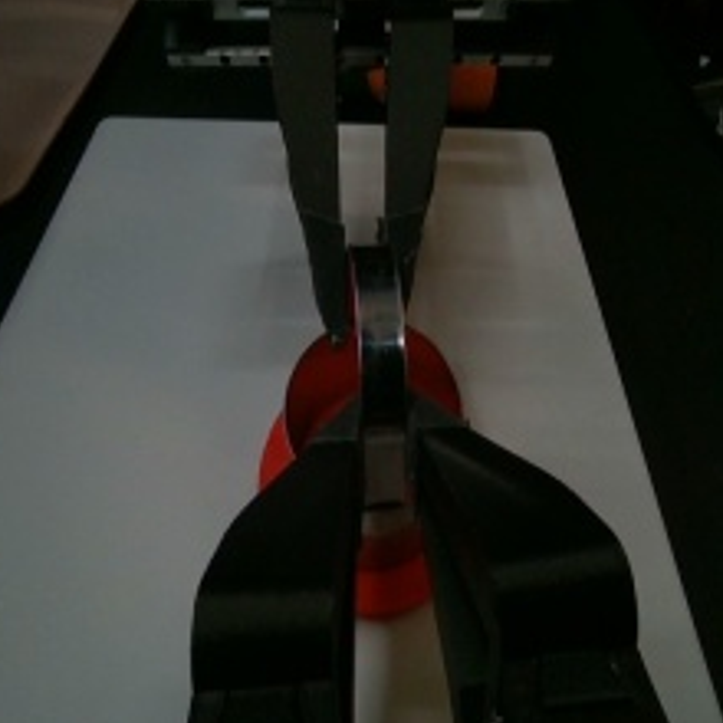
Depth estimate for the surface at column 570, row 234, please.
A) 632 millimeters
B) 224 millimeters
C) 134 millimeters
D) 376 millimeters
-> B)
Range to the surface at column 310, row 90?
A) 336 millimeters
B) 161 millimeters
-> B)
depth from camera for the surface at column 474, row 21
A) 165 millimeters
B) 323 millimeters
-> A)
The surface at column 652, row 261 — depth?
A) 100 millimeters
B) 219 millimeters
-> B)
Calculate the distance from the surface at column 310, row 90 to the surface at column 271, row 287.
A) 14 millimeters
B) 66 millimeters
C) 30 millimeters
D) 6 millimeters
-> B)
